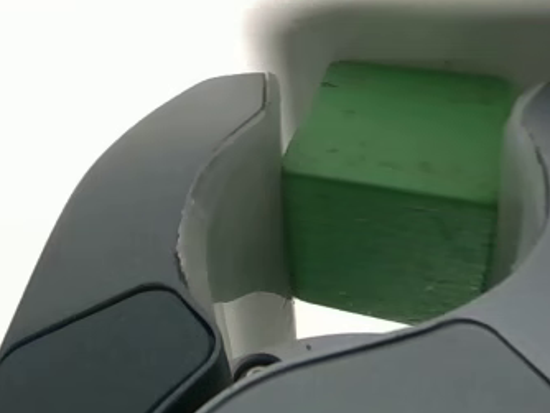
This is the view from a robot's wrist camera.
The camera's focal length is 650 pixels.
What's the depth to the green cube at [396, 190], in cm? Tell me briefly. About 10.8 centimeters.
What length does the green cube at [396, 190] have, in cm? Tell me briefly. 5.3 centimeters or so.
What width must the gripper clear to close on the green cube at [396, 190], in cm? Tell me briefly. roughly 3.6 centimeters
